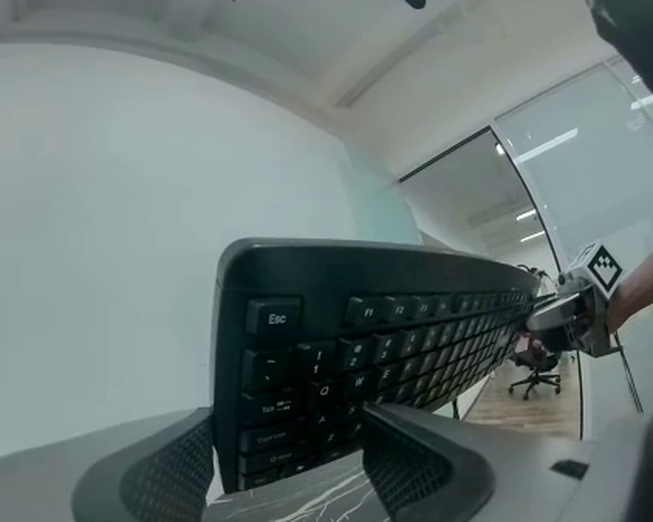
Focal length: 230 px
Q1. Could you check if pixel (93, 380) is closer to the camera than 20 cm?
A1. No

Q2. Say the depth of pixel (113, 265).
A2. 48.3 cm

Q3. Depth comparison between pixel (127, 313) and pixel (316, 109): which is farther?
A3. Pixel (316, 109)

